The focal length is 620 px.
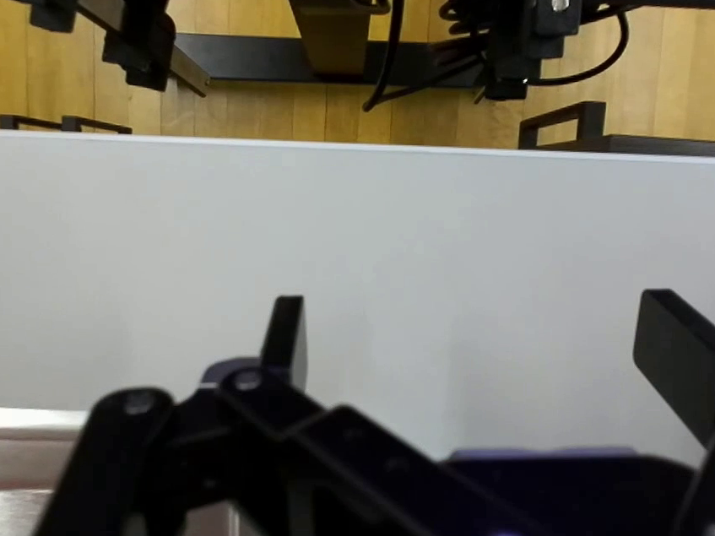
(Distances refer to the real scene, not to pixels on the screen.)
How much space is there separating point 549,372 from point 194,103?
0.964 metres

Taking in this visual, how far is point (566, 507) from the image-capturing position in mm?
84

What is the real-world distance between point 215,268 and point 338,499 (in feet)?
0.552

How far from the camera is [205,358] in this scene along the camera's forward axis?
24.8cm

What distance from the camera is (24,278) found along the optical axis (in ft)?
0.794

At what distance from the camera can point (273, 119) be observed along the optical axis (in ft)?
3.549

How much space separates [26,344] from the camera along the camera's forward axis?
0.246 meters

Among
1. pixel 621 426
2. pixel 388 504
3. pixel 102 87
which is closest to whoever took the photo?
pixel 388 504

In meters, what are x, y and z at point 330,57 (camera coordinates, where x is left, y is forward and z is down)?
(0.038, 0.845, -0.292)

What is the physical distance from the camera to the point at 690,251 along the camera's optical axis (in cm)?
24.4

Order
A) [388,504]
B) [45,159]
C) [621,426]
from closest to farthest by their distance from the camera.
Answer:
[388,504] < [45,159] < [621,426]

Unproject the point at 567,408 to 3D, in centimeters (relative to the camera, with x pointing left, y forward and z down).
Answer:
(-8.6, 25.3, 5.7)

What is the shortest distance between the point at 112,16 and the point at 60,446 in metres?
0.199

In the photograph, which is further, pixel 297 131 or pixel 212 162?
pixel 297 131

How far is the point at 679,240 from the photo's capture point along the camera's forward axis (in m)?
0.244

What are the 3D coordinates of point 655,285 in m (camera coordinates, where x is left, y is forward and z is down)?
(-0.119, 0.246, 0.007)

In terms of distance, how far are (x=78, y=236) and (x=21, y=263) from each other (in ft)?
0.083

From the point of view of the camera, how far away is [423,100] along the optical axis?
3.540ft

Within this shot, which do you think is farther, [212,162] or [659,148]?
[659,148]

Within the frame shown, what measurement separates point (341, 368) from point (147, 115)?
96.3 cm

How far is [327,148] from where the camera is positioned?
23.7cm

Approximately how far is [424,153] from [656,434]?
150 millimetres

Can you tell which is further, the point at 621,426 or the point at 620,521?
the point at 621,426
